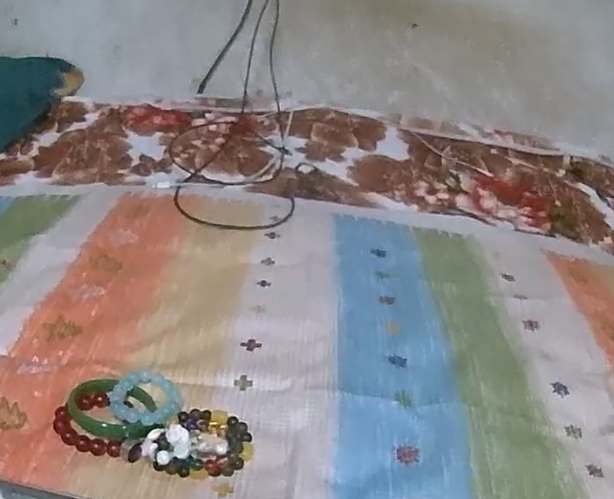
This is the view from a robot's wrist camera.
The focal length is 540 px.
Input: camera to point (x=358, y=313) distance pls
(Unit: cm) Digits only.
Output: 56.9
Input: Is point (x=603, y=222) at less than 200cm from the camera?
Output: Yes.
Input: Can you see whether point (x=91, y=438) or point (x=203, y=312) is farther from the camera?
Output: point (x=203, y=312)
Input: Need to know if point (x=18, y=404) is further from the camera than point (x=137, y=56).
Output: No.
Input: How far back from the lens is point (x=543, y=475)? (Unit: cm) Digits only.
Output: 39.3
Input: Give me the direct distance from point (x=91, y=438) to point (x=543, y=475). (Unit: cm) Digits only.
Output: 37.5
